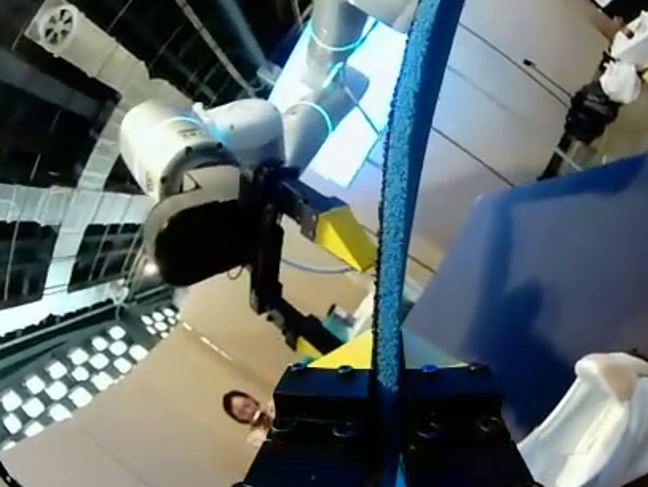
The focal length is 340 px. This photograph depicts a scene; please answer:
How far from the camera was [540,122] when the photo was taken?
189.7 cm

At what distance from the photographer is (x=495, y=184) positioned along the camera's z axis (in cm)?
203.0

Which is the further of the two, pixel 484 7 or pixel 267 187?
pixel 484 7

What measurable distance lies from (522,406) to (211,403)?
8.074 ft

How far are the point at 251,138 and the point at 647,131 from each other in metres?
1.971

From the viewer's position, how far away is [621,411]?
0.140 metres

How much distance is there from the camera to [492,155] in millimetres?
2009

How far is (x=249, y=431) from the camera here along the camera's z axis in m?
2.208

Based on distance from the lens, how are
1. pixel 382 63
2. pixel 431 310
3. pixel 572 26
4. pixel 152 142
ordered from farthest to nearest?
pixel 572 26, pixel 382 63, pixel 431 310, pixel 152 142

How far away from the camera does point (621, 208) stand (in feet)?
1.089

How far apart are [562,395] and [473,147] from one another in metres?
2.050

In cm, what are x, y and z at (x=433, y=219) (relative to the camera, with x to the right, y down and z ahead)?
(72.4, -15.4, 215.8)

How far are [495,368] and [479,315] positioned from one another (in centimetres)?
16.2

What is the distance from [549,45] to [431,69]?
2722 millimetres

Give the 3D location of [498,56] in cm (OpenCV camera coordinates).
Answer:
(118.7, -130.5, 186.4)

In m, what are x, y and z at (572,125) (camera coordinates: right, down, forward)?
(1.682, -0.788, 1.749)

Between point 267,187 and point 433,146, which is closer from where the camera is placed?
point 267,187

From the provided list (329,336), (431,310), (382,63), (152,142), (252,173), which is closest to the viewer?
(252,173)

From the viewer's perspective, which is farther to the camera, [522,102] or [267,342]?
[267,342]

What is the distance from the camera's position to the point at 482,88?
76.21 inches

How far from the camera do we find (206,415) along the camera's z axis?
7.102ft

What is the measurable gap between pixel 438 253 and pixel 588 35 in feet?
7.091

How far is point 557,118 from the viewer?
186.1 centimetres
